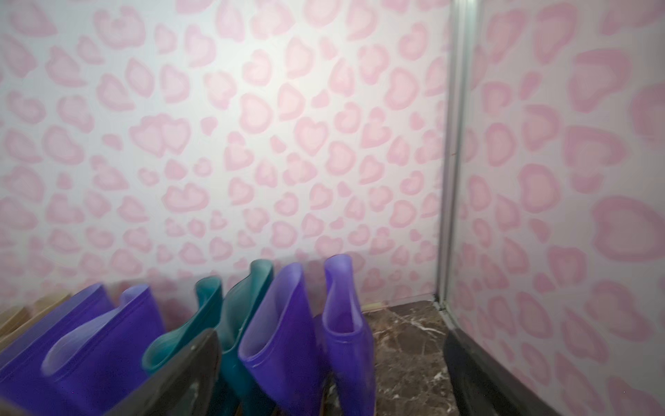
Measured at the fingertips, my distance to the purple boot located at (349, 340) is 21.5 centimeters.
The forward offset of the paper-stuffed teal boot located at (243, 298) from the gripper's fingertips along the approach axis is 21.0 centimeters.
